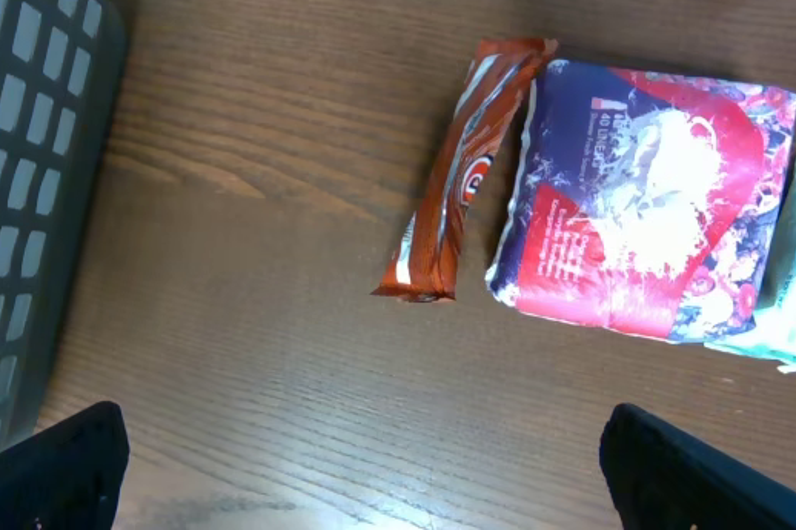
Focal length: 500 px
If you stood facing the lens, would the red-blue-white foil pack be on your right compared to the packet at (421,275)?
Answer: no
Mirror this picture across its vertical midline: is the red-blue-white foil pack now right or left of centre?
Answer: left
